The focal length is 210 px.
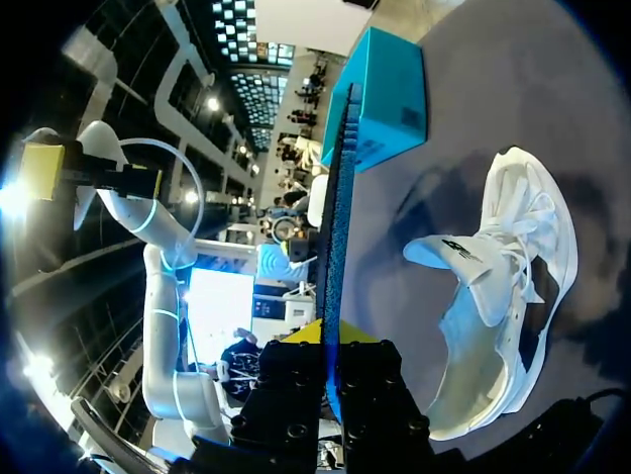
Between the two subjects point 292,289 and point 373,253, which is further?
point 292,289

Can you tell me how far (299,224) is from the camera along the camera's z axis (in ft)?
11.164

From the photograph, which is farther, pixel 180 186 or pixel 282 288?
pixel 180 186

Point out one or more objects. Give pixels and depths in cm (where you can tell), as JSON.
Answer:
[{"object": "shoe", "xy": [503, 296], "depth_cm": 8.0}, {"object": "insole", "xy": [335, 216]}]

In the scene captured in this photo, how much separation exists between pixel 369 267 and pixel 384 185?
222mm

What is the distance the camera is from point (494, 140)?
0.188 metres

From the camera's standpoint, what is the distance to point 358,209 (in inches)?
26.82

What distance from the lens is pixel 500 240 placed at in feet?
0.368

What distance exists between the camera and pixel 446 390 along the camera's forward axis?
0.444ft

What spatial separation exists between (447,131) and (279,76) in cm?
736.7

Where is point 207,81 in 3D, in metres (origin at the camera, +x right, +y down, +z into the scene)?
(-3.457, -4.811, 4.645)

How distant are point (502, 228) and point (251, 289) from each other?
1.952 m

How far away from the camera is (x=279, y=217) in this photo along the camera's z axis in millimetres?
3452

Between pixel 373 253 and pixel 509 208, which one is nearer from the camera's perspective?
pixel 509 208

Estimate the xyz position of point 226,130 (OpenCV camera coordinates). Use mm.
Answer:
(-3236, -3786, 6474)

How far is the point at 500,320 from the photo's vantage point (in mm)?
76

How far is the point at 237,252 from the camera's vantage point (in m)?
5.840

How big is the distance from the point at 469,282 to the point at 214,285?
2041mm
